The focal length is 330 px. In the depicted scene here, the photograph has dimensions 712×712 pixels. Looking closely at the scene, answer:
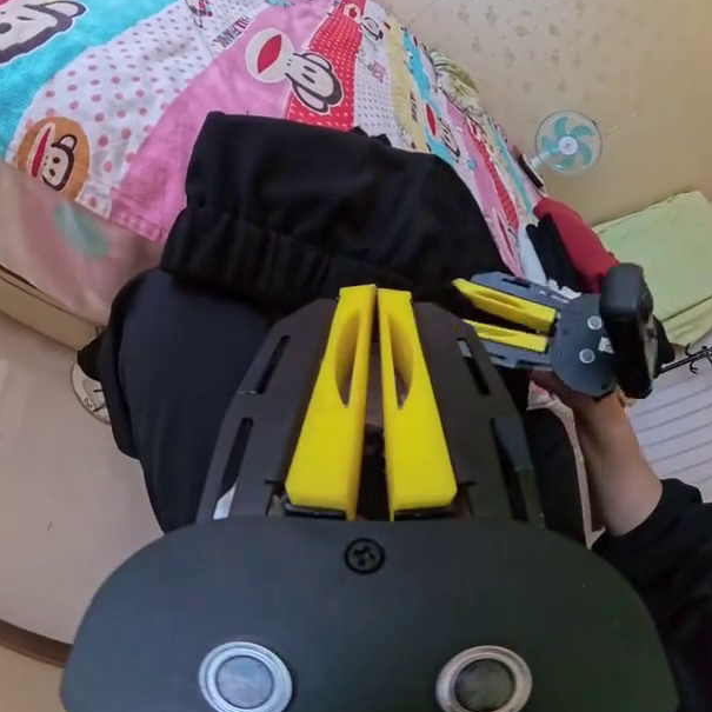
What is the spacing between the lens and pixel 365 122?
1.505 ft

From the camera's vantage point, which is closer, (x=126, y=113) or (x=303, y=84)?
(x=126, y=113)

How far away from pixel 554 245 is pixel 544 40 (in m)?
1.43

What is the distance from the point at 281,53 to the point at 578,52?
181.4 cm

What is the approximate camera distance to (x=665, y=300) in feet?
5.25

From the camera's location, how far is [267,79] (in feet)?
1.14

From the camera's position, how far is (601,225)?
2020 mm

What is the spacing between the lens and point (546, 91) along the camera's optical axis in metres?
1.27

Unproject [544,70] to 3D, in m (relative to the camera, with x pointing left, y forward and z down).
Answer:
(-1.018, 1.165, -1.510)

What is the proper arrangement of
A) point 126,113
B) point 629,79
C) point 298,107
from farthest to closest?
point 629,79, point 298,107, point 126,113

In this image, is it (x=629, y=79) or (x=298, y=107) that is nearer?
(x=298, y=107)

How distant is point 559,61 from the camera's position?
1093 millimetres

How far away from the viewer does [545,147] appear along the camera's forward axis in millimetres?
1410

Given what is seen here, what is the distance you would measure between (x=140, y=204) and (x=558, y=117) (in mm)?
1985

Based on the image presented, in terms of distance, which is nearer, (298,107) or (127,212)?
(127,212)

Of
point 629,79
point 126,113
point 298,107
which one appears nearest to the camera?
point 126,113

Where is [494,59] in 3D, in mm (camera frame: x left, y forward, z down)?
(-719, 1182, -1528)

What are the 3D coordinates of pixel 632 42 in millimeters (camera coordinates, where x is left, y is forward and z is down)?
(-1499, 831, -1616)

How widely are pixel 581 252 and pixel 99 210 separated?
87.6cm

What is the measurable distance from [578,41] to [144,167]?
2106 millimetres

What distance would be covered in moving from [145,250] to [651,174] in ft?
9.39

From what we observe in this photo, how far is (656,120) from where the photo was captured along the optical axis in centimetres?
118.1

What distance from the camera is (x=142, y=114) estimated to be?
0.22 meters
